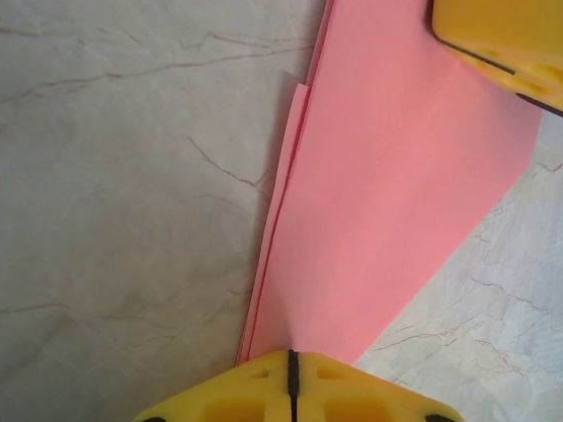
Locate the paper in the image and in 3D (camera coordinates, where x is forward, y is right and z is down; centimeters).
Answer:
[397,182], at (10.2, 3.0, -0.7)

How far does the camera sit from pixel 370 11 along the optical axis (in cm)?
8.3

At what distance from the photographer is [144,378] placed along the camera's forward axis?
73 millimetres

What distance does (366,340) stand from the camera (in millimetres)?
111

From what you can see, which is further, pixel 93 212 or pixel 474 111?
pixel 474 111

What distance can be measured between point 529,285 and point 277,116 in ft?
0.528

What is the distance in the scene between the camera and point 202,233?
0.239 ft

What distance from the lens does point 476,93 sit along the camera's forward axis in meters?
0.113

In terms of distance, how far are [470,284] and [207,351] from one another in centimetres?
10.4

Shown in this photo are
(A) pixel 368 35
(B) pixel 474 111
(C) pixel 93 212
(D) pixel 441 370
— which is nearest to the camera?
(C) pixel 93 212

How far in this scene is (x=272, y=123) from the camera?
0.250 ft

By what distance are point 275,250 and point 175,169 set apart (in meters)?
0.028

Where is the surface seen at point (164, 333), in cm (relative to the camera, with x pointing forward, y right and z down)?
(7.3, -2.2, 2.3)

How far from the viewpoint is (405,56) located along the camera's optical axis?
0.092 metres

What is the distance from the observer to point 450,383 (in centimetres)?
15.3

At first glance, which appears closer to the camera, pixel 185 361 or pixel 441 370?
pixel 185 361

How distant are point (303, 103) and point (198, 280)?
40 millimetres

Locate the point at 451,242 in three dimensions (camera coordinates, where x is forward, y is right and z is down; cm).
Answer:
(12.6, 5.4, 1.0)
